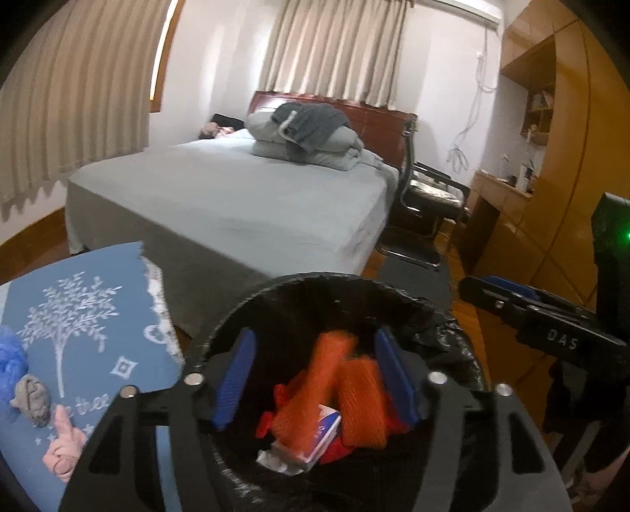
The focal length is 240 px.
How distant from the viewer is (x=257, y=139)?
1.433 metres

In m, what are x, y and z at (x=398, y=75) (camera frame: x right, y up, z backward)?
(0.782, 1.806, -1.624)

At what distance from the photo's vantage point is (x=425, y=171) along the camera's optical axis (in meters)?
1.244

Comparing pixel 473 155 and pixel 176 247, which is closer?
pixel 176 247

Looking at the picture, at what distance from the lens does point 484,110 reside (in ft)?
4.849

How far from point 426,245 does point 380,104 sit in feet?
4.498

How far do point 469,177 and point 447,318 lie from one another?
2241mm

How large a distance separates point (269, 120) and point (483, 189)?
171.3 centimetres

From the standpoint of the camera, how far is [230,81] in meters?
2.160

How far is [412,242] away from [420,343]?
1646mm

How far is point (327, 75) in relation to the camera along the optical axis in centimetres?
180.3

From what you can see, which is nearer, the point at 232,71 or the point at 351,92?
the point at 351,92

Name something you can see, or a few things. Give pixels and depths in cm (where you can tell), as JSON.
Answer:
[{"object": "black-bagged trash bin", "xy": [315, 279], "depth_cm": 33.1}, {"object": "blue tree-print cloth", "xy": [87, 315]}]

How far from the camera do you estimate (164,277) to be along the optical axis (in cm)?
63.4

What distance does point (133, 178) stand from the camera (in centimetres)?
76.7

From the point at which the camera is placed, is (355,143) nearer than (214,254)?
No

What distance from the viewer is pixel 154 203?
2.015 ft

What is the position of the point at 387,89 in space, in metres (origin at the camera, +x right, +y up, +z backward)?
(0.671, 1.655, -1.715)
